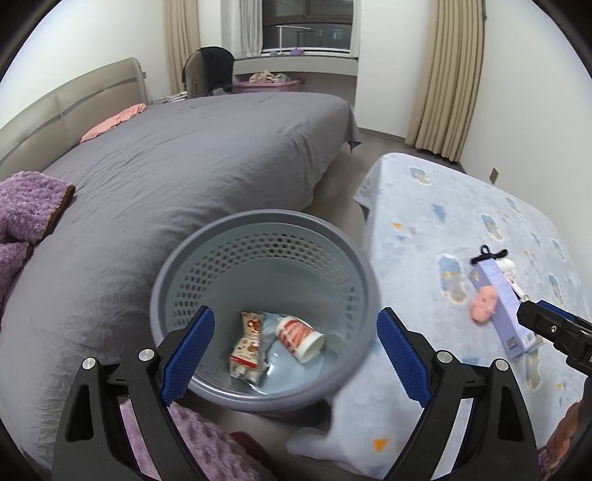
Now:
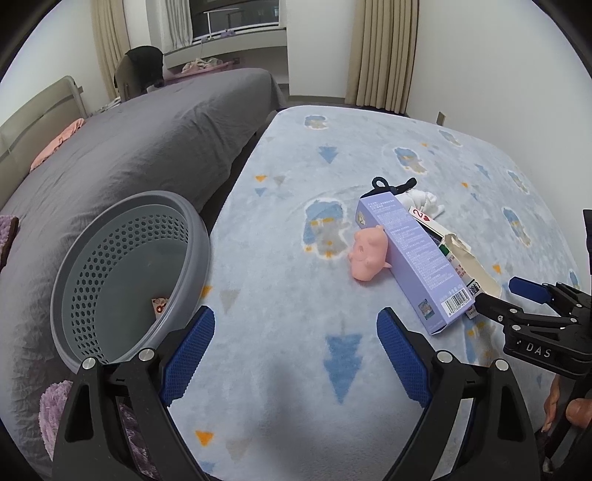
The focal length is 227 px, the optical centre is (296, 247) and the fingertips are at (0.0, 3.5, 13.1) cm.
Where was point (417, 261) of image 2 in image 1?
[511, 311]
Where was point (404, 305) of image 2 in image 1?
[497, 339]
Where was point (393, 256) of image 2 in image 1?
[497, 306]
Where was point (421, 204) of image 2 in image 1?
[508, 270]
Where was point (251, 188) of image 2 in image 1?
[393, 234]
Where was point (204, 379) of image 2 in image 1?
[383, 395]
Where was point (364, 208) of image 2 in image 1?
[481, 270]
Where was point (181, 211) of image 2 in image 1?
[338, 241]
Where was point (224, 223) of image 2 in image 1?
[381, 262]
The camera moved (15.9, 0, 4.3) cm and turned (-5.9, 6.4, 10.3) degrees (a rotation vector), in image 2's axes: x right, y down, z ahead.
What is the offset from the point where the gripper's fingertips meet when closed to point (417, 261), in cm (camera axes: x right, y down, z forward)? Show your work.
Same point in image 1: (511, 311)
Lens distortion: too large to triangulate
Depth by eye ≈ 17.7 cm
Right of the camera ≈ 10.4 cm
Down from the camera ≈ 1.2 cm
From the fingertips = (right, down, depth) - fingertips = (10.4, 1.2, 17.7) - (0.0, 3.5, 13.1) = (10.4, -2.3, 4.6) cm
Between the fingers? no
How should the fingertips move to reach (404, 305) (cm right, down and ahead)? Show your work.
Same point in image 1: (497, 339)
Lens distortion: too large to triangulate
Depth by eye ≈ 18.6 cm
Right of the camera ≈ 9.9 cm
Down from the camera ≈ 5.3 cm
From the fingertips = (right, down, depth) - fingertips = (9.9, 5.3, 18.6) - (0.0, 3.5, 13.1) = (9.9, 1.8, 5.5) cm
Between the fingers? no
